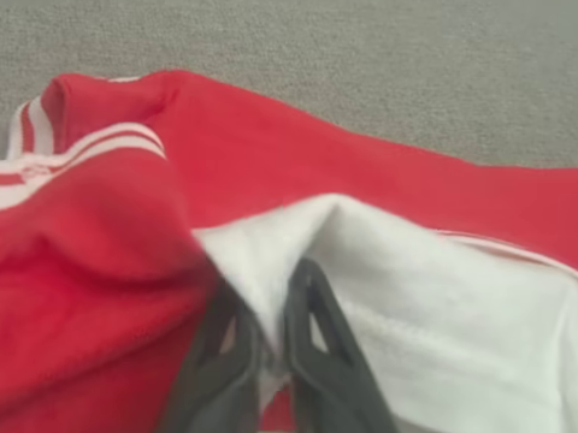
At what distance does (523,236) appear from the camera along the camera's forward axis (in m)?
0.196

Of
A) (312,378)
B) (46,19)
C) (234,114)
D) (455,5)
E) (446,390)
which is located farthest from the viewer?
(455,5)

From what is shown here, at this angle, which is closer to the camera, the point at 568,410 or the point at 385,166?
the point at 568,410

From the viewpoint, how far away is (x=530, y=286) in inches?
5.34

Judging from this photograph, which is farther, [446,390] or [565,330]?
[565,330]

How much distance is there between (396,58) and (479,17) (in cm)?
9.5

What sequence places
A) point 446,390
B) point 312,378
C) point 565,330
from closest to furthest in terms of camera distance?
1. point 312,378
2. point 446,390
3. point 565,330

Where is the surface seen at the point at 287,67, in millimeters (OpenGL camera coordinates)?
(-1, 65, -259)

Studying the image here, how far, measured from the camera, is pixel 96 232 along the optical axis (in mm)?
99

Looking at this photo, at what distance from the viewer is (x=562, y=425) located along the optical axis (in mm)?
124

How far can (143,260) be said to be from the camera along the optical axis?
0.099 m

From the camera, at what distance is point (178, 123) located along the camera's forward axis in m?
0.183

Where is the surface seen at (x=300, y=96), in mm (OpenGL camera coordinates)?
(5, 50, -249)

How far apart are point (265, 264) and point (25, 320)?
1.65 inches

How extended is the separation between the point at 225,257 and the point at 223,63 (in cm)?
17.3

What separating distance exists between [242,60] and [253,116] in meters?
0.070

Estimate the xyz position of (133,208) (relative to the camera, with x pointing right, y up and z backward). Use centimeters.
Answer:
(-2.6, 0.1, -9.8)

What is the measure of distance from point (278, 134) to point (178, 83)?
0.036m

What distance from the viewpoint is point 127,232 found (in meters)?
0.098

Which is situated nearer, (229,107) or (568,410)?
(568,410)

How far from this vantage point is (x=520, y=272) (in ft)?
0.448

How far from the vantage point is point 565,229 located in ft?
0.667

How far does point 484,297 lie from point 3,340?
0.092 m
